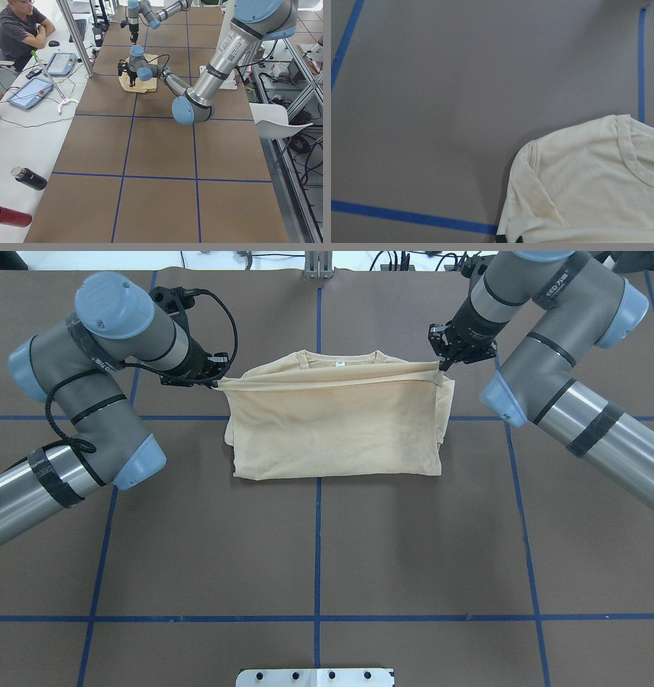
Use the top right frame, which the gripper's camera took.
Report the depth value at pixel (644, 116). 0.325m
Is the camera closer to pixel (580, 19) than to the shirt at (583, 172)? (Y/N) N
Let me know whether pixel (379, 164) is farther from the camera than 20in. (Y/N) N
